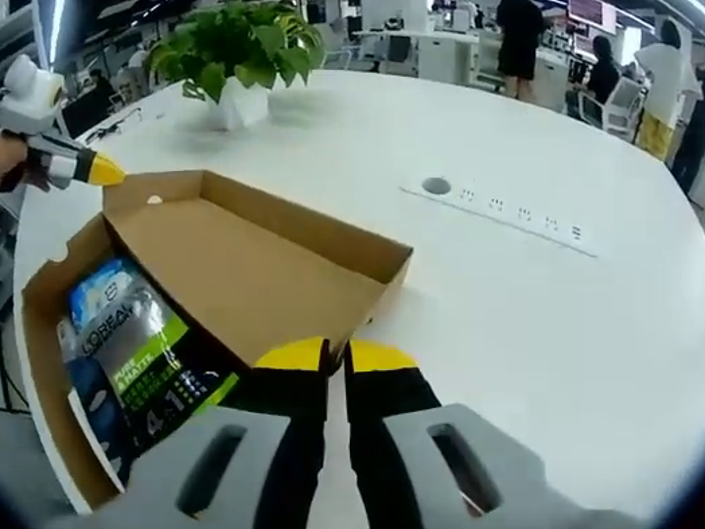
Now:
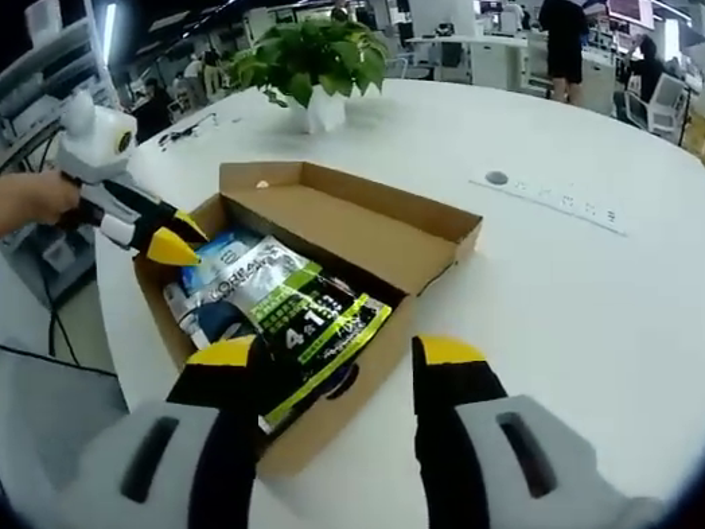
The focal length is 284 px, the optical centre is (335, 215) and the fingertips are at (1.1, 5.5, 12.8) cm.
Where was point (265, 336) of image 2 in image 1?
[126, 413]
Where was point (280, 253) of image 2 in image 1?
[148, 301]
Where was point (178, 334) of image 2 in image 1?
[55, 391]
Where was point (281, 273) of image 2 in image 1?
[146, 330]
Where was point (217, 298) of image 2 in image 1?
[87, 352]
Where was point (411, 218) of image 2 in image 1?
[327, 250]
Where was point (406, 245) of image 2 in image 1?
[320, 287]
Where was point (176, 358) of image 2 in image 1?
[51, 425]
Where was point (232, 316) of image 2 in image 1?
[99, 380]
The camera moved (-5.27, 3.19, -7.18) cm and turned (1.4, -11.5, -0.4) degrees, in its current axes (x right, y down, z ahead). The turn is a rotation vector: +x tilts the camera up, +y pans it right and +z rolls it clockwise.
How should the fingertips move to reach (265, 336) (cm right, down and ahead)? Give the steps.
Match in image 1: (126, 413)
Lens distortion: too large to triangulate
Depth ≈ 19.8 cm
Right of the camera ≈ -5.3 cm
Down from the camera ≈ 9.2 cm
From the fingertips = (right, down, depth) − fingertips = (-5.3, 9.2, 19.8) − (1.1, 5.5, 12.8) = (-6.4, 3.7, 7.0) cm
Between the fingers? no
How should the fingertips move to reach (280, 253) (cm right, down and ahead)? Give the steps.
Match in image 1: (148, 301)
Lens distortion: too large to triangulate
Depth ≈ 27.2 cm
Right of the camera = (x − centre x) × depth / focal length = (280 − 335) × 27.2 / 284 = -5.3 cm
Down from the camera = (y − centre y) × depth / focal length = (253 − 215) × 27.2 / 284 = 3.6 cm
From the fingertips = (right, down, depth) − fingertips = (-5.3, 3.6, 27.2) − (1.1, 5.5, 12.8) = (-6.4, -1.9, 14.4) cm
Between the fingers? no
